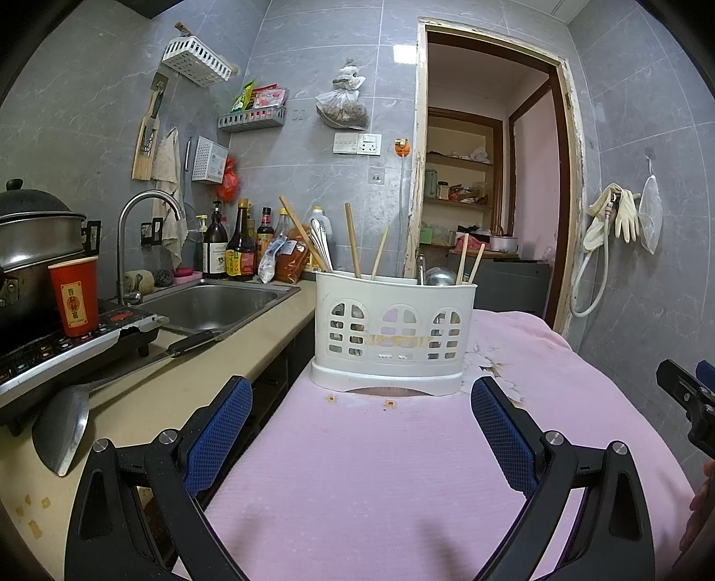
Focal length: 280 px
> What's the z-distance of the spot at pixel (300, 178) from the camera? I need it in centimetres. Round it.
Approx. 93 cm.
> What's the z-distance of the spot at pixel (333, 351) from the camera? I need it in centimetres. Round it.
Approx. 30 cm.
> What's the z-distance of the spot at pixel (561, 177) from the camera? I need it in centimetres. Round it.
Approx. 90 cm.
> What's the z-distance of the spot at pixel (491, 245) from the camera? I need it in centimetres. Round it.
Approx. 160 cm.
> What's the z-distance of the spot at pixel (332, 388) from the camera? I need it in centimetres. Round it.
Approx. 30 cm.
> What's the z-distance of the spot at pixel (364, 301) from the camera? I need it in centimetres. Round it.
Approx. 28 cm.
